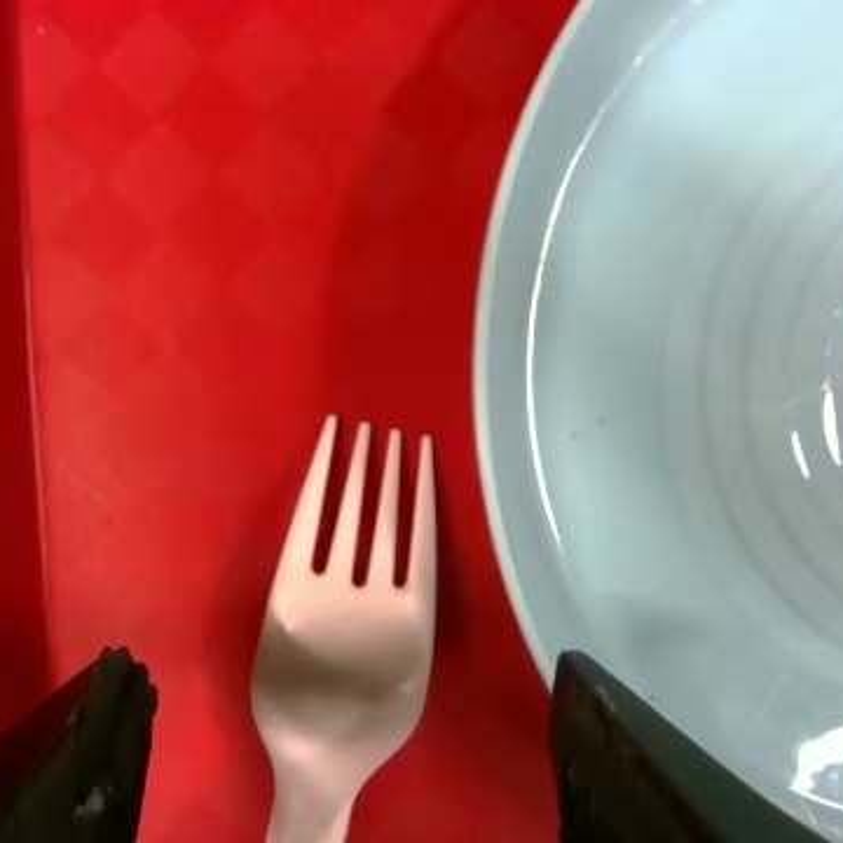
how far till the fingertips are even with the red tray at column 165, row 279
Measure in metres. Estimated 0.047 m.
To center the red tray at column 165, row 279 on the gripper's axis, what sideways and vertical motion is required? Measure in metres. Move the gripper 0.029 m to the left and 0.040 m up.
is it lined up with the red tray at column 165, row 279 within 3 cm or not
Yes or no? no
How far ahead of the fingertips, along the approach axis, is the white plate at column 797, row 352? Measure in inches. About 1.8 in.
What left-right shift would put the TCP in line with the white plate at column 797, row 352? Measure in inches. Probably 2.9 in to the right.
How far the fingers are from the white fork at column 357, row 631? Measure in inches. About 0.8 in straight-line.
